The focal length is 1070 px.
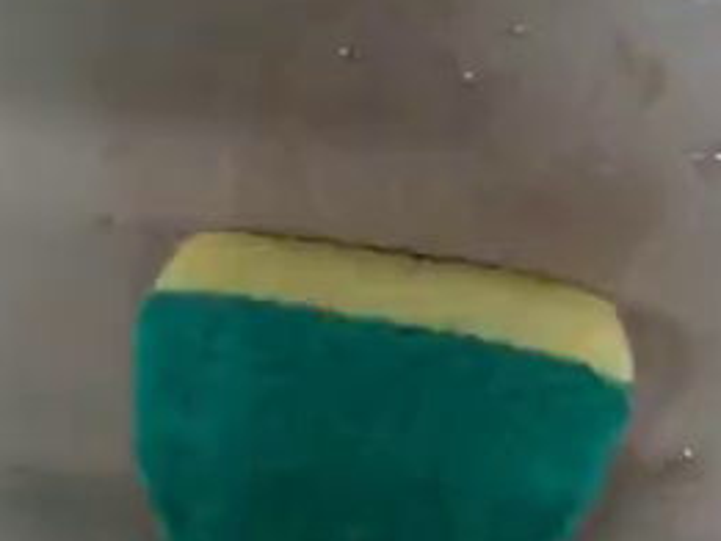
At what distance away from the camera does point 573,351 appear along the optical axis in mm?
139

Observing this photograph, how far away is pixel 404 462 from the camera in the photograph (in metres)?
0.140

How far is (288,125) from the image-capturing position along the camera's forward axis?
0.160m

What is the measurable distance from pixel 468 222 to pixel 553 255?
14mm

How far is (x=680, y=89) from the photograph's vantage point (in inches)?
6.10

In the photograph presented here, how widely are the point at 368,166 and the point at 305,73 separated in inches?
0.66

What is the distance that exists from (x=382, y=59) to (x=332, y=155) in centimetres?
1.6

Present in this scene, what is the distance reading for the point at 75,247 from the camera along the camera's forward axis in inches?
6.67

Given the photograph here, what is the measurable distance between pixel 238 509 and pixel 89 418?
47 mm

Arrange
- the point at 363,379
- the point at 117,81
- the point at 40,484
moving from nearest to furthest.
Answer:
the point at 363,379
the point at 117,81
the point at 40,484

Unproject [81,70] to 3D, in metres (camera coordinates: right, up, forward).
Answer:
(-0.041, 0.029, 0.159)

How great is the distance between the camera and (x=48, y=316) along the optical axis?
6.85 inches

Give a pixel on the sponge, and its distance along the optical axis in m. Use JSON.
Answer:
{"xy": [366, 528], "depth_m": 0.143}

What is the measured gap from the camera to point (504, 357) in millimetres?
137

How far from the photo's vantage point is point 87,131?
16.3cm

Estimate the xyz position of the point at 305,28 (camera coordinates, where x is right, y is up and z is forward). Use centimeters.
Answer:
(-0.8, 3.5, 15.5)

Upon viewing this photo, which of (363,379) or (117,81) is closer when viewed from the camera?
(363,379)

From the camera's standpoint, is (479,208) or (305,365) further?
(479,208)
